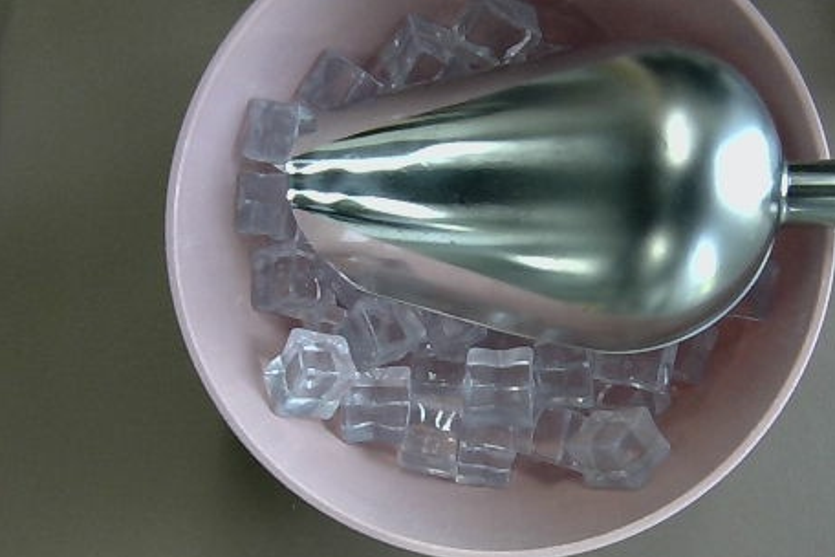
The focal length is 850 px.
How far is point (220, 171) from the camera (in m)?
0.274
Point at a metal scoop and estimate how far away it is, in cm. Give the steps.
Position in the image: (597, 204)
Edge pixels: (649, 48), (693, 332)
Size in pixels = √((693 - 649)² + (332 - 48)²) = 287 px
Physical size ≈ 8.2 cm
Distance = focal length × physical size / size in pixels = 850 × 8.2 / 287 = 24.3 cm
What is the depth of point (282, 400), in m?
0.279
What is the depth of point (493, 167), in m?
0.243
